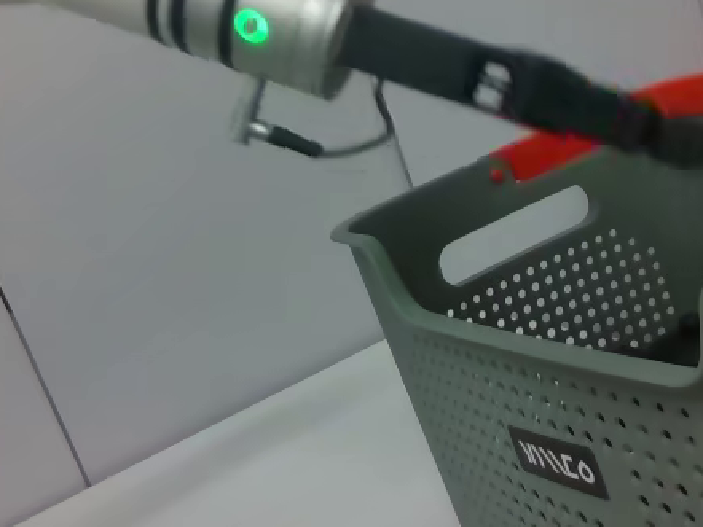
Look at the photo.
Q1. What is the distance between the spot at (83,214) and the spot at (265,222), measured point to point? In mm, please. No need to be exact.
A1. 163 mm

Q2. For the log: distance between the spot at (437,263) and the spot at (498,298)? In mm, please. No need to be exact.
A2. 48 mm

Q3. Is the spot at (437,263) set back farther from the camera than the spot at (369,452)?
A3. no

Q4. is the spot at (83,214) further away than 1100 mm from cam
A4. no

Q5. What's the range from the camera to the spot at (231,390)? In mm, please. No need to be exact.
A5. 896 mm

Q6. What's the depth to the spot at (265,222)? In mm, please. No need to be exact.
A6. 891 mm

